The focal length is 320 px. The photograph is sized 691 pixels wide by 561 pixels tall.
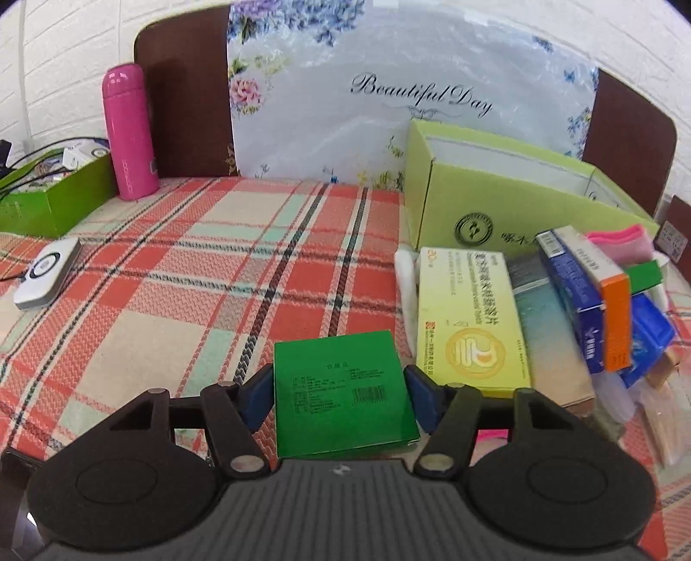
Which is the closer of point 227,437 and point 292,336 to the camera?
point 227,437

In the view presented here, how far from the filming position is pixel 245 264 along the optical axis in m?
0.253

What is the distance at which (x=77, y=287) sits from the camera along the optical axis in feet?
0.712

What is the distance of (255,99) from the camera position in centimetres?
33.7

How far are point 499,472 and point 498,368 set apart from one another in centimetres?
11.7

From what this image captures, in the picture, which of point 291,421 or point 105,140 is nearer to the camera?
point 291,421

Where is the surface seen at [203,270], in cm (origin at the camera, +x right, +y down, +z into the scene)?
(-11.1, -1.7, 24.5)

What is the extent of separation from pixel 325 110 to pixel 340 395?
0.340m

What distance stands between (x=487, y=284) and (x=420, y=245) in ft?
0.285

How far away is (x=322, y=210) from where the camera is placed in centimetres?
32.4

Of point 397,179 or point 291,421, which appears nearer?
point 291,421

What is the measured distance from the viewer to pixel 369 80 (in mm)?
314

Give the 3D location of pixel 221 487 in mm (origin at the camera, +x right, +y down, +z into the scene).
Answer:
(-24, 39, 52)

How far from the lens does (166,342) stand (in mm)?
189

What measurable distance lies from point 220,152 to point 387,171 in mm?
229

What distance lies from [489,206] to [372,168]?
0.195 m

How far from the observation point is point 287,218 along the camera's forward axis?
1.020ft

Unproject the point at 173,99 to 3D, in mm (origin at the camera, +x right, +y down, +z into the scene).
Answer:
(-230, -267, 341)

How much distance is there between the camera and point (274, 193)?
357mm

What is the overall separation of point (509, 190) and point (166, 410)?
26.2cm

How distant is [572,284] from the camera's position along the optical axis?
0.154m

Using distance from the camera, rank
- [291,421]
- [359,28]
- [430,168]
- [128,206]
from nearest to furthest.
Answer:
[291,421]
[430,168]
[359,28]
[128,206]

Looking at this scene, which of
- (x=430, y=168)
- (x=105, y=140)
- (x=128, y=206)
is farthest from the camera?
(x=105, y=140)
